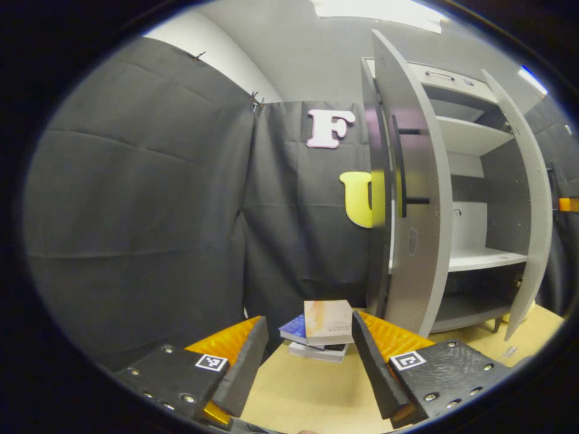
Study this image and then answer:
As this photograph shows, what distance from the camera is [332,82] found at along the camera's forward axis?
210.3 cm

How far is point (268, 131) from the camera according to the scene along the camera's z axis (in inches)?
44.32

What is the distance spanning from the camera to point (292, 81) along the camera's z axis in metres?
2.18

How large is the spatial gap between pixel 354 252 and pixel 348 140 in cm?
71.2

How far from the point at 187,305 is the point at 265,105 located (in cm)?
147.8

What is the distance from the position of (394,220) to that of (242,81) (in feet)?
6.92

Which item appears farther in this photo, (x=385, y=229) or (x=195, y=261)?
(x=195, y=261)

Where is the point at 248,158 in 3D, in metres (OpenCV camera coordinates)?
(-0.254, -0.404, 1.103)

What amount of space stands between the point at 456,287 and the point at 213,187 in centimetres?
122.4

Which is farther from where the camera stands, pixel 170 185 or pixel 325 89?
pixel 325 89

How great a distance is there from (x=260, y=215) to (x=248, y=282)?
0.44 m

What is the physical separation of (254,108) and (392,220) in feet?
4.26

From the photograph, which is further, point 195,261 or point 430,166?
point 195,261

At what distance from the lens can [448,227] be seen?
0.15 meters

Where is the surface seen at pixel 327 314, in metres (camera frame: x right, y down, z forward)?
(0.143, 0.432, 0.654)

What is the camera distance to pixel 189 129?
71.7cm

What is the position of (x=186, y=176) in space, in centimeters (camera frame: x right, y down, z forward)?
(-44.0, -19.6, 72.2)

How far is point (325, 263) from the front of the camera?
3.116ft

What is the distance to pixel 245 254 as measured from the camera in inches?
40.64

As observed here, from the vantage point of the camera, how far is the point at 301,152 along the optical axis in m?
1.04

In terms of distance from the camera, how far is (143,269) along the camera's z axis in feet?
1.67

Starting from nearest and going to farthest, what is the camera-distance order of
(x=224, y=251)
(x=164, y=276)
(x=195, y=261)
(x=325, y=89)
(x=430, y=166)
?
(x=430, y=166) → (x=164, y=276) → (x=195, y=261) → (x=224, y=251) → (x=325, y=89)

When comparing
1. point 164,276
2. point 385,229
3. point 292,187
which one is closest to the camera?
point 385,229
